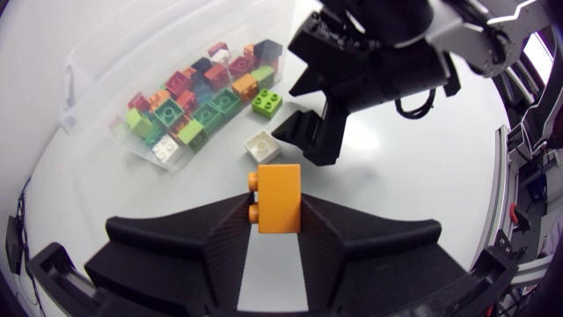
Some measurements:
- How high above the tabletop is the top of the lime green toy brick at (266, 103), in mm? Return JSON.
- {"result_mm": 22}
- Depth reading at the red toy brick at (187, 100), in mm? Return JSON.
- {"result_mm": 183}
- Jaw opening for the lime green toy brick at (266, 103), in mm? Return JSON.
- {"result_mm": 36}
